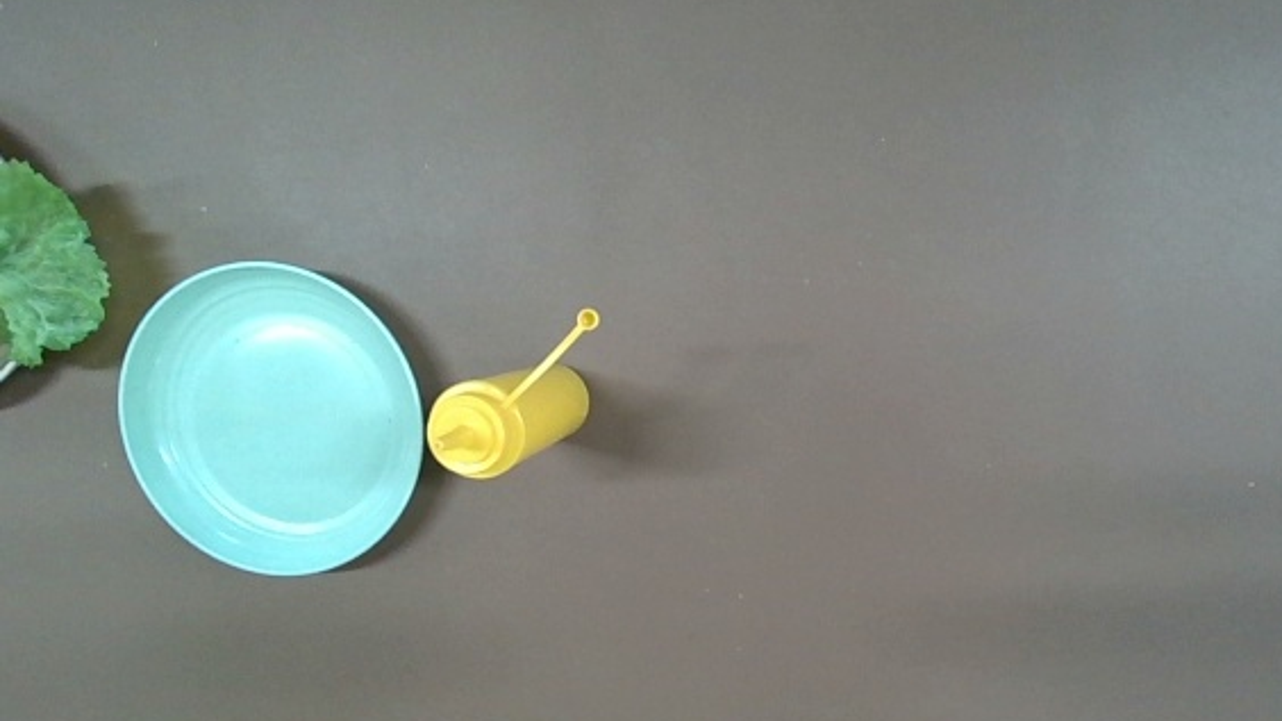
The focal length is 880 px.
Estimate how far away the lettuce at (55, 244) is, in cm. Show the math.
Real size: about 10.1 cm
Endpoints: (55, 185), (55, 351)
Size in pixels = 351 - 185 = 166 px
Depth = focal length * real size / size in pixels = 880 * 10.1 / 166 = 53.5 cm
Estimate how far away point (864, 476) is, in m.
0.553
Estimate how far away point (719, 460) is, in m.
0.558
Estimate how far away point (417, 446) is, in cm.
55.0
